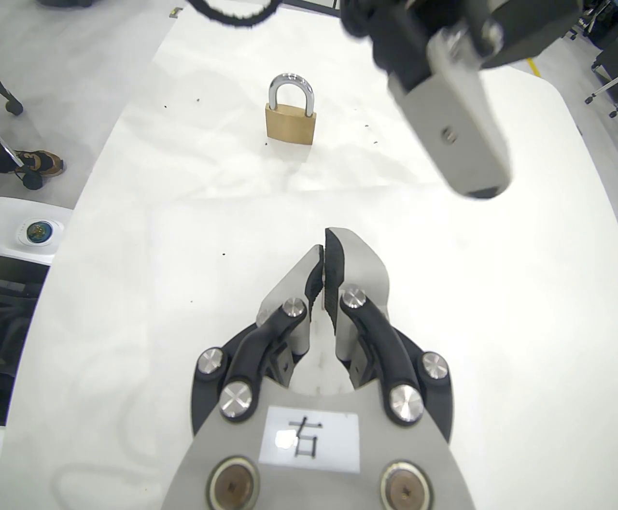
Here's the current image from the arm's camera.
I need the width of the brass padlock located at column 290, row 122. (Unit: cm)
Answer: Approx. 4 cm.
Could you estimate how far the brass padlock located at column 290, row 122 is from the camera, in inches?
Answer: Approx. 8 in.
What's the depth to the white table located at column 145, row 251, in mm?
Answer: Approx. 170 mm.
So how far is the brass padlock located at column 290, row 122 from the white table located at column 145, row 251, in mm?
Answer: Approx. 162 mm.
